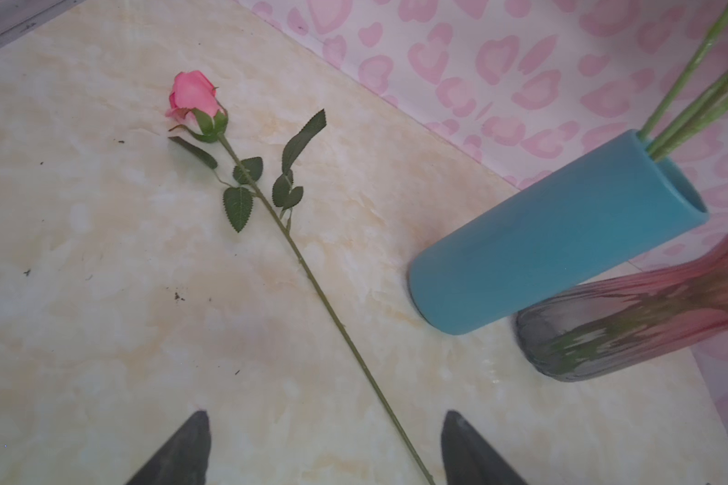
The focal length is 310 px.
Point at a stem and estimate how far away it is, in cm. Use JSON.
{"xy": [412, 451], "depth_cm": 27.3}
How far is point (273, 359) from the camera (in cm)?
25.9
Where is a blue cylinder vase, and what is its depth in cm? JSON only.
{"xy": [614, 204], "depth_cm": 20.0}
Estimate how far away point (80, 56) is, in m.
0.307
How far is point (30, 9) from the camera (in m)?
0.354
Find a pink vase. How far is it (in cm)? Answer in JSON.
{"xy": [614, 323], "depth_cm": 31.7}
